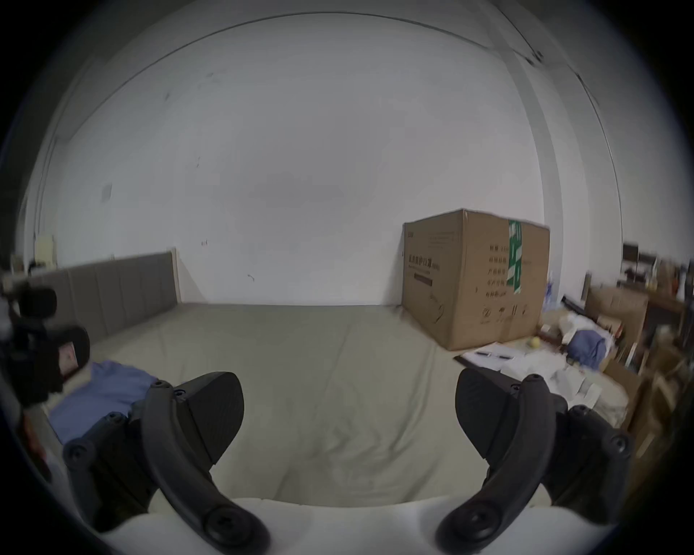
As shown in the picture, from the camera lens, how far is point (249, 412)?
1.180ft

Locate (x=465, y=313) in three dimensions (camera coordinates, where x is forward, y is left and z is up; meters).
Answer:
(0.638, -0.414, -0.123)

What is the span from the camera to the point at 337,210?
1143 millimetres

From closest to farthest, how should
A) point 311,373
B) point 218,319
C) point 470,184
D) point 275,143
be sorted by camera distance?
point 311,373 → point 218,319 → point 275,143 → point 470,184

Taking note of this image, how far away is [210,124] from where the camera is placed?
0.959m

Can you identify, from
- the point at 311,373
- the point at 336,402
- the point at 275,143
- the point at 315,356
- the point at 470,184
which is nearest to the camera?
the point at 336,402

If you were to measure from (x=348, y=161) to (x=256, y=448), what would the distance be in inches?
51.61

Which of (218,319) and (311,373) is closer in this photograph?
(311,373)

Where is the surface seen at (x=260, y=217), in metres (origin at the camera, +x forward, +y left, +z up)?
(1.114, 0.509, 0.358)

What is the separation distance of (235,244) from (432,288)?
43.87 inches

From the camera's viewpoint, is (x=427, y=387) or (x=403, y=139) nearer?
(x=427, y=387)

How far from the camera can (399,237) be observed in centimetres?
119.4

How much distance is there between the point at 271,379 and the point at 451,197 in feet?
4.467

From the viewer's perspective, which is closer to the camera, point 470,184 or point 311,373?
point 311,373

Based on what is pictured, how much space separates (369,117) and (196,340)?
151.4 centimetres

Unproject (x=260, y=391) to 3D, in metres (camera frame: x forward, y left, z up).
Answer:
(0.439, 0.218, -0.285)

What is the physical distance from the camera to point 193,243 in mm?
1098

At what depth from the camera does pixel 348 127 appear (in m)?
1.052

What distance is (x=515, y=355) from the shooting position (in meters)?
0.518

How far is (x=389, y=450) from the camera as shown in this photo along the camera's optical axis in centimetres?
28.7

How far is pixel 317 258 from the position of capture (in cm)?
117.9

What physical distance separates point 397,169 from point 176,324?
4.874ft

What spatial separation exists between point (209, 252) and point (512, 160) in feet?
7.628
